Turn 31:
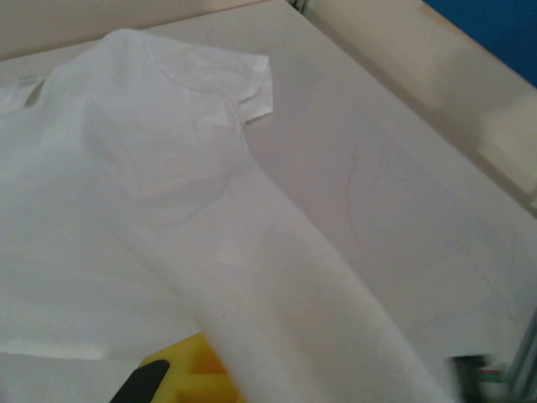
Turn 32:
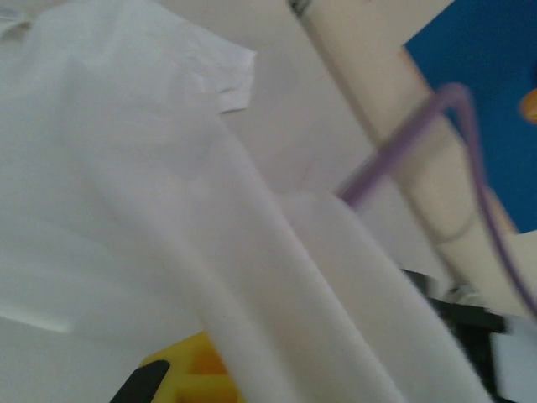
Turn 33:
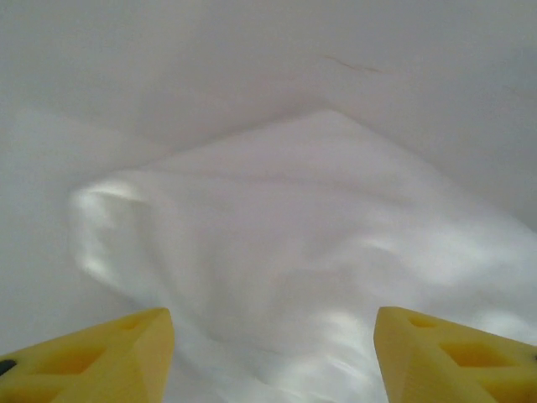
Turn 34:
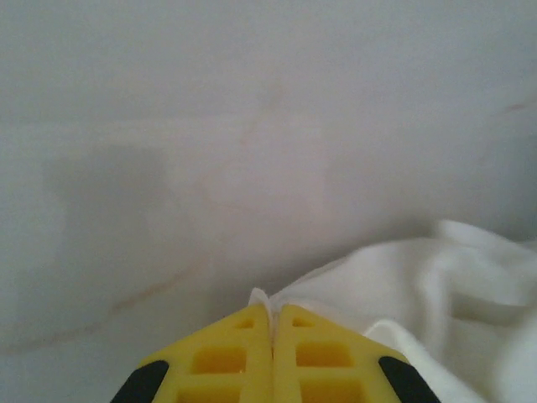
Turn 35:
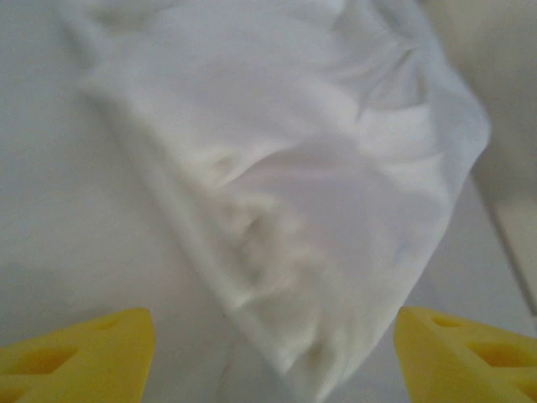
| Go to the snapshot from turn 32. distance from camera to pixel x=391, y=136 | 27.7 in |
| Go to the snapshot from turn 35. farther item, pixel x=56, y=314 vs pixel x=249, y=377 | Pixel x=249, y=377 |
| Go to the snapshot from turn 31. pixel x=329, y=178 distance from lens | 18.5 in |
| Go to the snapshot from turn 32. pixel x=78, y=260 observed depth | 13.1 in |
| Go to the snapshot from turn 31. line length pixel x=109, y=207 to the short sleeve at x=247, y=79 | 11.7 in |
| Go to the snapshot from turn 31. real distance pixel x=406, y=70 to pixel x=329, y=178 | 13.5 in |
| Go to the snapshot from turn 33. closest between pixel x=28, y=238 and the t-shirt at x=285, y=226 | Pixel x=28, y=238 |
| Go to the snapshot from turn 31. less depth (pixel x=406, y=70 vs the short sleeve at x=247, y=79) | The short sleeve at x=247, y=79 |
